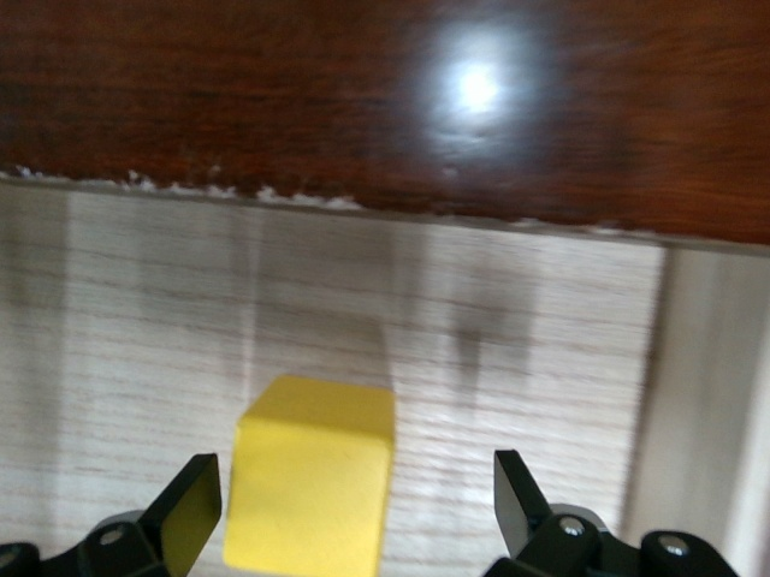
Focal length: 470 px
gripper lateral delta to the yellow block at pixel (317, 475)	Left 1.0 cm
